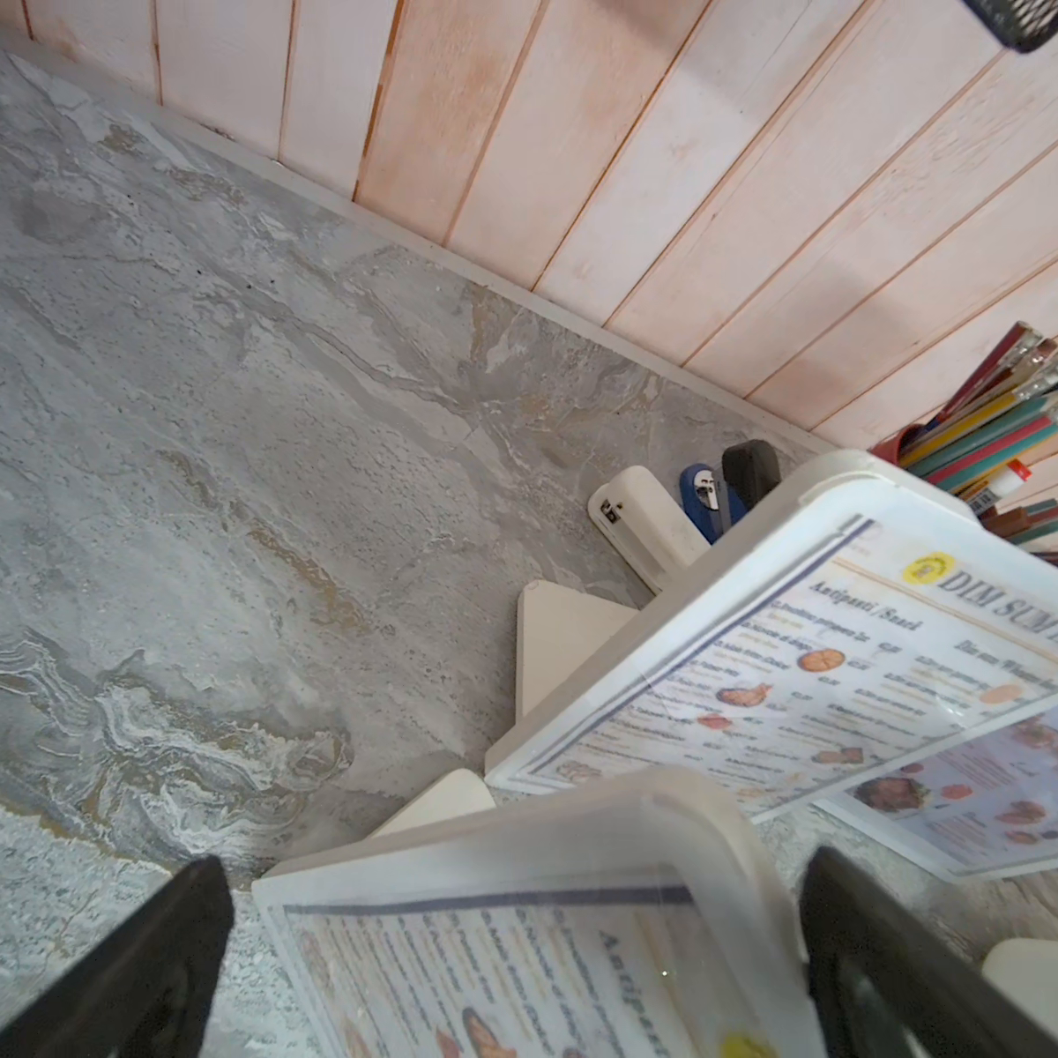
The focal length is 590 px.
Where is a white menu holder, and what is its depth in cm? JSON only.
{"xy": [859, 633], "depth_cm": 18.9}
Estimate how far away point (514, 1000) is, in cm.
13.8
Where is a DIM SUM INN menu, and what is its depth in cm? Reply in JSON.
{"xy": [912, 633], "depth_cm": 18.9}
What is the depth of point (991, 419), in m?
0.303
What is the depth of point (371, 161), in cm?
35.5
